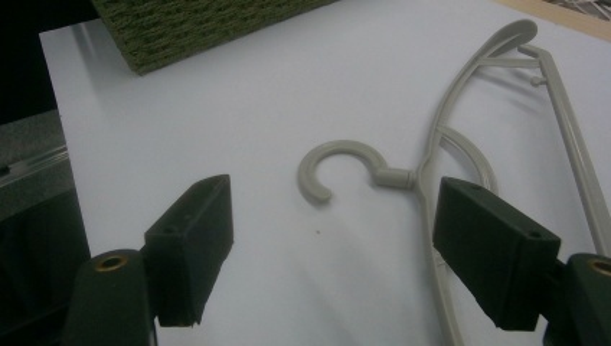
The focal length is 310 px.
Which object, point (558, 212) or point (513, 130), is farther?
point (513, 130)

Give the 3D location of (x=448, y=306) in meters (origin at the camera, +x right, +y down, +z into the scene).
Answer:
(0.078, 0.072, 0.169)

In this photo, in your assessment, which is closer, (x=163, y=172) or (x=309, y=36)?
(x=163, y=172)

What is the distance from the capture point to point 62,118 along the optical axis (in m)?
0.30

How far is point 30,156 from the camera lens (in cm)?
118.8

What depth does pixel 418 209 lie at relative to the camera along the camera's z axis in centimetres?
21.3

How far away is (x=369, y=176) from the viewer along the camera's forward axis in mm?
233

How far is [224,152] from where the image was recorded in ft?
0.85

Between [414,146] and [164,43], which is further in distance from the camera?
[164,43]

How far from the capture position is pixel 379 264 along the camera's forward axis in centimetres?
19.1

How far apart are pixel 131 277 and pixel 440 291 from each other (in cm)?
16.3

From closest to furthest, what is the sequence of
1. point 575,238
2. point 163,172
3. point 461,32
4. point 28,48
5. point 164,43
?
point 575,238 → point 163,172 → point 164,43 → point 461,32 → point 28,48

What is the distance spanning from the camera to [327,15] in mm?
399

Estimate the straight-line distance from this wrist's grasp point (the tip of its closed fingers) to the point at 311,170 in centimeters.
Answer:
12.3

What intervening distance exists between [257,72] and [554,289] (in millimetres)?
309

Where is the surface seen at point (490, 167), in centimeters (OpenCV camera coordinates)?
(13.4, -0.3, 22.5)

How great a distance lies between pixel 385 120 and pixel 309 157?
78mm

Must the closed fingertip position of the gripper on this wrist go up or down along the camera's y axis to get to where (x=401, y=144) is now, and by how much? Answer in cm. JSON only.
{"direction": "up", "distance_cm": 2.9}

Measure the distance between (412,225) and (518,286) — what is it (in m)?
0.14

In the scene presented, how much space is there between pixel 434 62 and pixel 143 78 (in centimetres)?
30.6

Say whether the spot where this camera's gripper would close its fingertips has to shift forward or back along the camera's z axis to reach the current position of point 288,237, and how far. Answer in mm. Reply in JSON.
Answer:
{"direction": "forward", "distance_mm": 94}

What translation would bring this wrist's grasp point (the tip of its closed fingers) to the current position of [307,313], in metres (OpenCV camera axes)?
(-0.007, 0.073, 0.064)

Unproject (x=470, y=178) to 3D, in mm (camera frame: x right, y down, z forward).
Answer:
(120, 4, 227)

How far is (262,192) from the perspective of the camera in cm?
23.1

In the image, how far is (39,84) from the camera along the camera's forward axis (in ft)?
3.85

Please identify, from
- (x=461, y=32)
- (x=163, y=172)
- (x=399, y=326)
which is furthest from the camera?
(x=461, y=32)

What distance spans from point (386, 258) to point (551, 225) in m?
0.11
